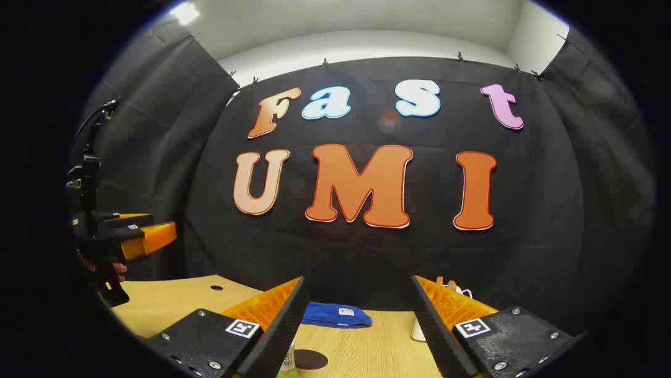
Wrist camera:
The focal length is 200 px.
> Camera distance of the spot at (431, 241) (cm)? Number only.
52.9
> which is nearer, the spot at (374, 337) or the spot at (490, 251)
spot at (374, 337)
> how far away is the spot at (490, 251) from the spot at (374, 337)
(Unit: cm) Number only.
45.8
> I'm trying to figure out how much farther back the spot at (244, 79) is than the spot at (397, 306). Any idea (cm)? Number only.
91.8
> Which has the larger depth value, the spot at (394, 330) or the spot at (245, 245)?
spot at (245, 245)
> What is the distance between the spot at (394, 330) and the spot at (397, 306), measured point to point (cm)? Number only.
12.6
